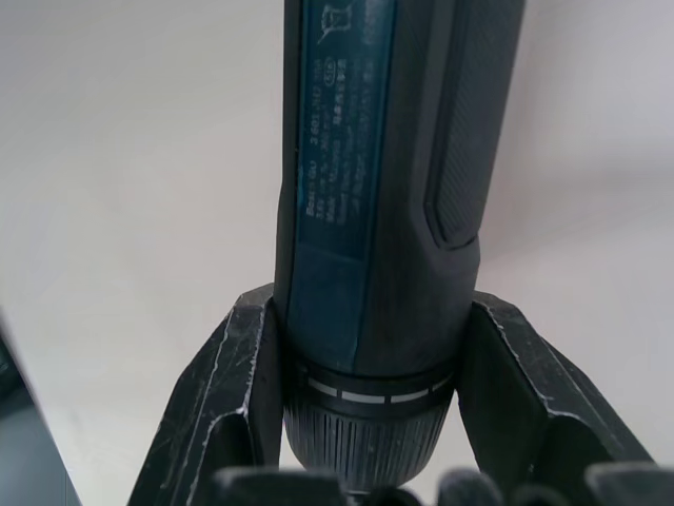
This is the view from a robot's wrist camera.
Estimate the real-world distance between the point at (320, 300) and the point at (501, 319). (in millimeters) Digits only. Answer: 33
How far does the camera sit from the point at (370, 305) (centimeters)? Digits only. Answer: 6.5
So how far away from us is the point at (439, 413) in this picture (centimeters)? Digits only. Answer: 8.3
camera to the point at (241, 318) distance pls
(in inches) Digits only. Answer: 3.0
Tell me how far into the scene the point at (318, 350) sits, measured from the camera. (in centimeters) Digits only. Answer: 7.2
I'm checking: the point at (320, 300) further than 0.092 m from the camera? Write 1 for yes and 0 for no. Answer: 0
